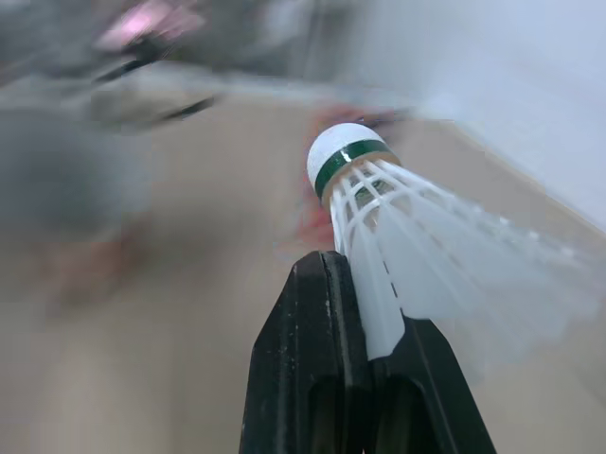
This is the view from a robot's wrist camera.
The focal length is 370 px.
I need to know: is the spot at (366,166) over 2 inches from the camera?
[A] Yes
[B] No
A
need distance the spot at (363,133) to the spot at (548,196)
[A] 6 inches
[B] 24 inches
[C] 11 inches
B
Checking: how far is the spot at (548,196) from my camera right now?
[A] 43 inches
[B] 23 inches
B
